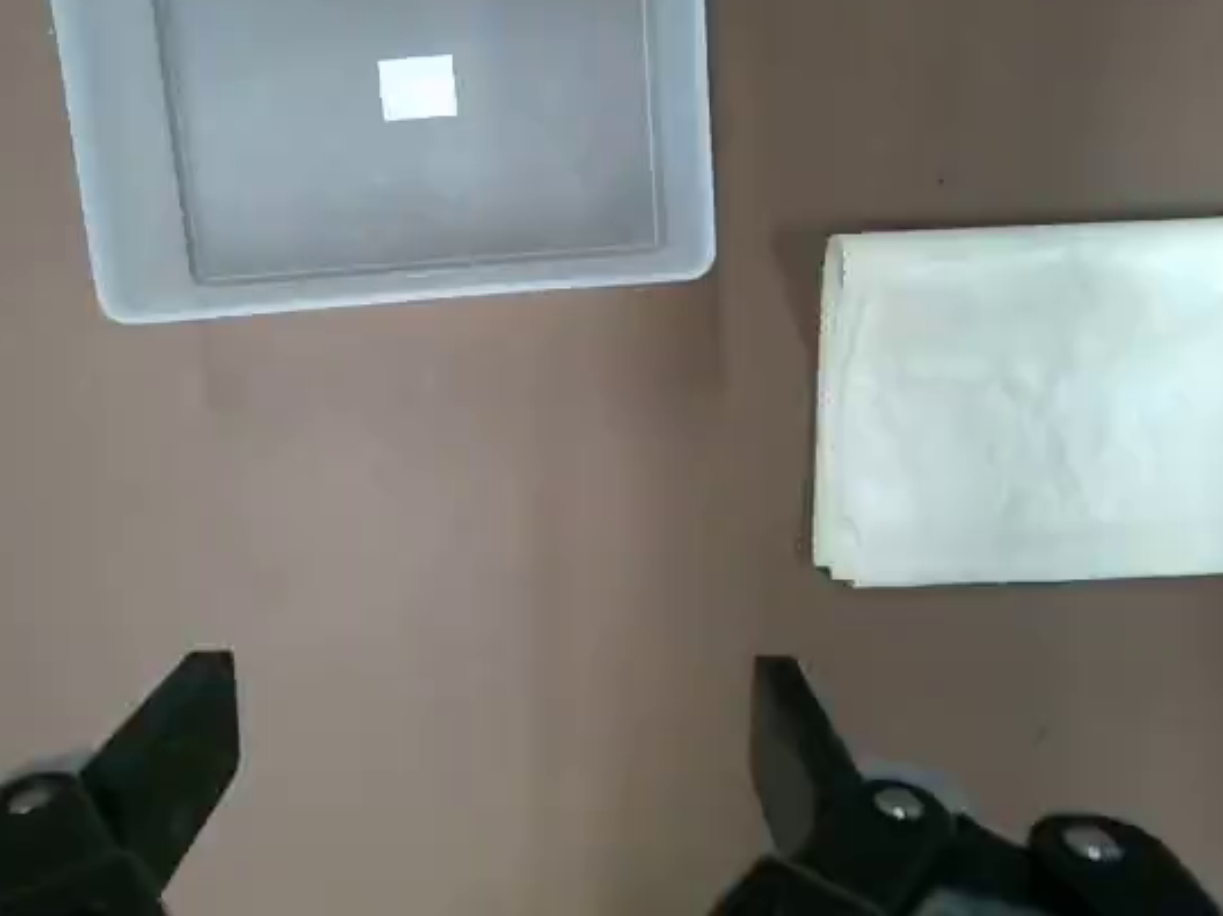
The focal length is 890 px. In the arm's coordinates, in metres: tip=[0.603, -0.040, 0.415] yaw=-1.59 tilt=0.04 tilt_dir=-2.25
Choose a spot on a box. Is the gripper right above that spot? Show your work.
Box: pixel (394, 287)
Spot straight below the gripper: (524, 365)
Offset right in the picture ≈ -0.070 m
Offset up in the picture ≈ 0.053 m
Picture right, in the arm's axes = (cos(yaw), sin(yaw)) = (cos(-1.59), sin(-1.59)) = (-0.019, -1.000)
Picture up, in the arm's axes = (-sin(yaw), cos(yaw)) = (1.000, -0.019)
Move = offset right × picture right + offset up × picture up = -0.070 × (-0.019, -1.000) + 0.053 × (1.000, -0.019) = (0.054, 0.069) m
Goal = tip + move = (0.603, -0.040) + (0.054, 0.069) = (0.657, 0.029) m
Distance to move = √(0.054² + 0.069²) = 0.088 m
Lined up (within 0.02 m)? 0.088 ≥ 0.02, so no
